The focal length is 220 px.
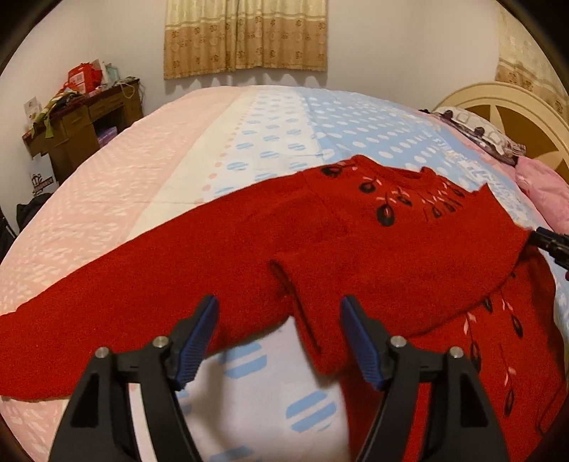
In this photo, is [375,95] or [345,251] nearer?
[345,251]

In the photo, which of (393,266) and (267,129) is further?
(267,129)

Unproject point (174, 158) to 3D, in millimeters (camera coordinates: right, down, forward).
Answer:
(-167, -133, 304)

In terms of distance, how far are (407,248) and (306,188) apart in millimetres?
127

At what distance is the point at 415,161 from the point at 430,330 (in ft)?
1.16

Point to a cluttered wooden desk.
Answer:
[84,116]

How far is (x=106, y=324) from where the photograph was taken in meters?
0.12

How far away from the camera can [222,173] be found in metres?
0.27

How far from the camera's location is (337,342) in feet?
0.37

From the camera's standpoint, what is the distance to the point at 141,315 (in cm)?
12.7

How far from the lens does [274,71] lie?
4.976ft

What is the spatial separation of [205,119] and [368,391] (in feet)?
1.92

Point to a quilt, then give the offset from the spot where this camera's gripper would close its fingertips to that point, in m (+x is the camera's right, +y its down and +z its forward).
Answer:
(270, 141), offset (-0.014, -0.210, 0.223)

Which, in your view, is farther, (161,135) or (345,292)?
(161,135)

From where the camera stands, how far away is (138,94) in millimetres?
1413

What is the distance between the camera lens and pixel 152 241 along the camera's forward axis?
0.18 meters

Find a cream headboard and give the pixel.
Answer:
(516,106)

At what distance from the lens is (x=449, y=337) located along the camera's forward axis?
0.12 m

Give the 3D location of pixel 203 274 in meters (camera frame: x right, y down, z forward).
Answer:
(-0.056, 0.025, 0.156)

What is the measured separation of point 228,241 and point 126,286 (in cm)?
9.6

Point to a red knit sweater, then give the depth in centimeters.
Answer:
(320, 241), 18.2 centimeters
